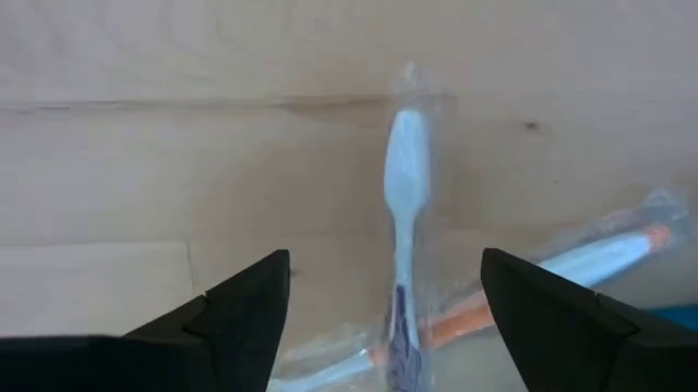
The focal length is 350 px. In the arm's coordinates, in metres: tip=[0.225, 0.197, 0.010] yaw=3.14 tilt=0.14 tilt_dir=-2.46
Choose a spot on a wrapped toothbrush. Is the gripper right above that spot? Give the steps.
Wrapped toothbrush: pixel (404, 207)
Going straight down, the gripper lands at: (376, 244)
Error right in the picture ≈ 0.009 m
Error up in the picture ≈ 0.013 m
Picture right, in the arm's axes = (cos(yaw), sin(yaw)) = (cos(3.14), sin(3.14)) = (-1.000, 0.002)
Picture up, in the arm's axes = (-sin(yaw), cos(yaw)) = (-0.002, -1.000)
Move = error right × picture right + error up × picture up = 0.009 × (-1.000, 0.002) + 0.013 × (-0.002, -1.000) = (-0.009, -0.013) m
Goal = tip + move = (0.225, 0.197) + (-0.009, -0.013) = (0.216, 0.184) m
Distance to move = √((-0.009)² + (-0.013)²) = 0.016 m
Lined up (within 0.02 m)? 0.016 < 0.02, so yes
